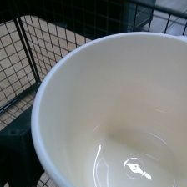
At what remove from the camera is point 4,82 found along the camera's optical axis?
1.040 feet

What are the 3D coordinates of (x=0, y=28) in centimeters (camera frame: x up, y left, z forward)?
(14.7, 20.8, 44.9)

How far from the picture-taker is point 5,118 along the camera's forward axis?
0.26m

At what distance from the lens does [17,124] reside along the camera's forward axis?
0.07 metres

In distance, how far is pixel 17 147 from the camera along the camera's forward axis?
0.07 m

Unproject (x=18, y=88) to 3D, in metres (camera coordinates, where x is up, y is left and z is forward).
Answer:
(0.009, 0.115, 0.308)

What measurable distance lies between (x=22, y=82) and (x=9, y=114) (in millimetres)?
65

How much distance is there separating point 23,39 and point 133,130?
19.2 cm

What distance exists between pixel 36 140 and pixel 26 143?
0.40 inches

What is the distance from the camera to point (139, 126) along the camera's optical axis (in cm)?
12.8

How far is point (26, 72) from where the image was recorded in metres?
0.34

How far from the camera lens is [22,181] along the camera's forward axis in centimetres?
7.4

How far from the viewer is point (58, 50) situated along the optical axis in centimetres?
37.8

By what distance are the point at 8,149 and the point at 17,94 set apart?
242 mm

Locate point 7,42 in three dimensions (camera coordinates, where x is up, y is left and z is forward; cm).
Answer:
(10.6, 17.5, 40.5)

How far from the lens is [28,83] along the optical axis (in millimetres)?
313
